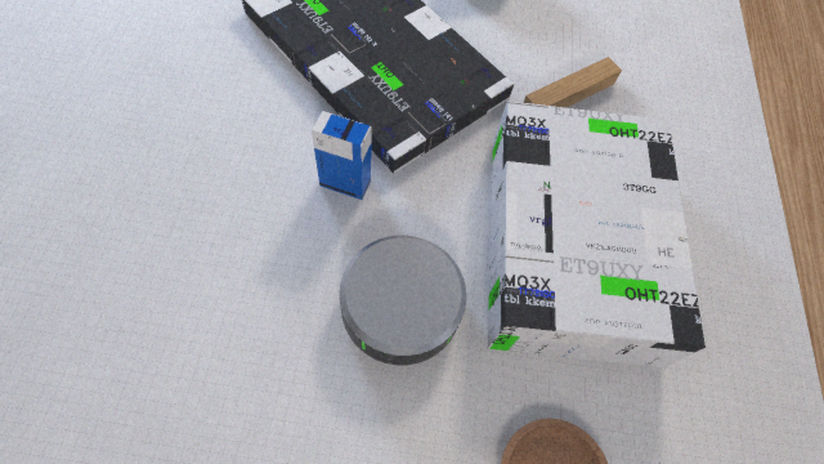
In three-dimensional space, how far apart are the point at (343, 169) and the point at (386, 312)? 11.3 cm
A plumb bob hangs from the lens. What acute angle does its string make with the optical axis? 27 deg
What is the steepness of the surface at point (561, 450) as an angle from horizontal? 0 deg
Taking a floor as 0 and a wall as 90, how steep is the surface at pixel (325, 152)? 90 deg
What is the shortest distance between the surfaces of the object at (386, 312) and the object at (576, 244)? 2.1 cm
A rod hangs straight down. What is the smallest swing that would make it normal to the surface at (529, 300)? 0 deg
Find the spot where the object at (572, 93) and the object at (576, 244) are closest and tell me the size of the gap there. 2.6 cm
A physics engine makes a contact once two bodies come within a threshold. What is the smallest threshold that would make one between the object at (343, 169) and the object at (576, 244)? 9.8 cm
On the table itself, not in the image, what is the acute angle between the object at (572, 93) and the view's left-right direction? 32 deg
